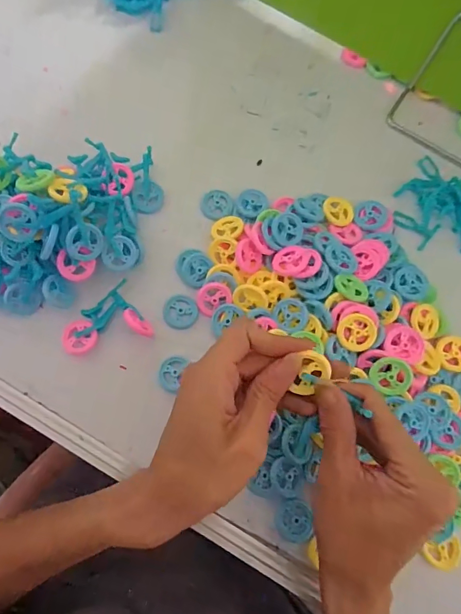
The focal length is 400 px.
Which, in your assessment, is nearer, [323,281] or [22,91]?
[323,281]

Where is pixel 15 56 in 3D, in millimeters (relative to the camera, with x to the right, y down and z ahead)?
(-222, -257, 395)

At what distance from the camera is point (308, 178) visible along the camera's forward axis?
40.3 centimetres

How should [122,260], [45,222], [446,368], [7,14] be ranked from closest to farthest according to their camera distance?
[45,222]
[122,260]
[446,368]
[7,14]

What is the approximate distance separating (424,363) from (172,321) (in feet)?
0.689

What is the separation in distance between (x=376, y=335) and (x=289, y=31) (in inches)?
13.47

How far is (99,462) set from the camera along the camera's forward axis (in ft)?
0.982

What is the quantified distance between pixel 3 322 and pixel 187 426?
204mm

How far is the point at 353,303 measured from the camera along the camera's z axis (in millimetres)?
341

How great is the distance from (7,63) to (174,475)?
43.3 centimetres

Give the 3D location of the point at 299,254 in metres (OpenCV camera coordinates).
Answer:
(0.055, -0.044, 0.351)

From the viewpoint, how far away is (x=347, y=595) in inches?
9.47

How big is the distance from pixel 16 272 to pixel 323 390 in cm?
25.0

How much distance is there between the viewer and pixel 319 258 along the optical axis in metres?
0.349

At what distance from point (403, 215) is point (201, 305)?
21.0cm

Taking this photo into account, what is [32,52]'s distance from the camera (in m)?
0.400

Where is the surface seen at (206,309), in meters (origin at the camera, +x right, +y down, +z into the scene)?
(-0.023, 0.002, 0.347)

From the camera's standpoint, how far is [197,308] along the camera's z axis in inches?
13.71

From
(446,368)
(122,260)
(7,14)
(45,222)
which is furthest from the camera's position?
(7,14)

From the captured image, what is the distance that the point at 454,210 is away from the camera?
40.5cm

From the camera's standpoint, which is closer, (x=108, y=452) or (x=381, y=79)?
(x=108, y=452)

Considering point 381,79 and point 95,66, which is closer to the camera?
point 95,66

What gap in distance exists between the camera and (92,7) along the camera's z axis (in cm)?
42.3
